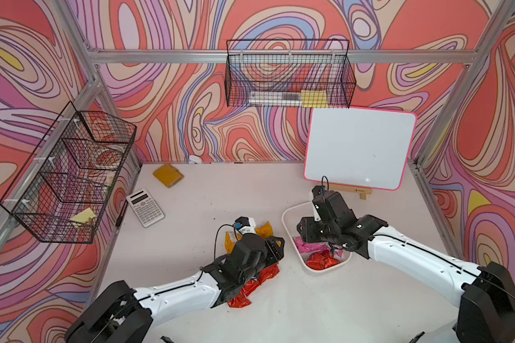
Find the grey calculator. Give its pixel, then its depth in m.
(144, 206), 1.069 m
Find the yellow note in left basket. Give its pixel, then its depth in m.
(86, 216), 0.725 m
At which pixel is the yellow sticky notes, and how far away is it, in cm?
(311, 98), 83.6 cm
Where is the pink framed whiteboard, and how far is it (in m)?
(359, 148), 1.027 m
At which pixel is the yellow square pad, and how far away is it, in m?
(169, 175), 1.180 m
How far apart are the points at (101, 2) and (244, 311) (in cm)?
94.7
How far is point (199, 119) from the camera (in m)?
1.113
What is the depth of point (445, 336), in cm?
53.8
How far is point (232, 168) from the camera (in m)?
1.241
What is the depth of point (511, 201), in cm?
79.9
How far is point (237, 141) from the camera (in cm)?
118.8
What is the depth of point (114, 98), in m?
1.027
